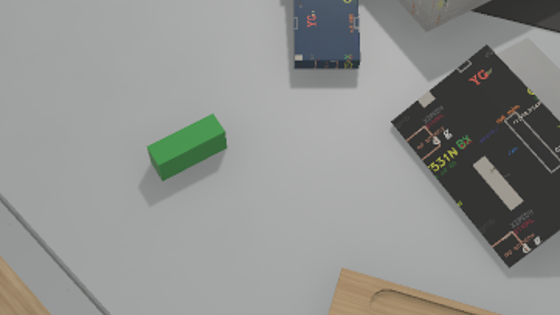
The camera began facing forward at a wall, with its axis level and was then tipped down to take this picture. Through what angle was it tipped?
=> 60°
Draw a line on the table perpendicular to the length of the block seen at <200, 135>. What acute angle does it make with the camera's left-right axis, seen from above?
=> 59°
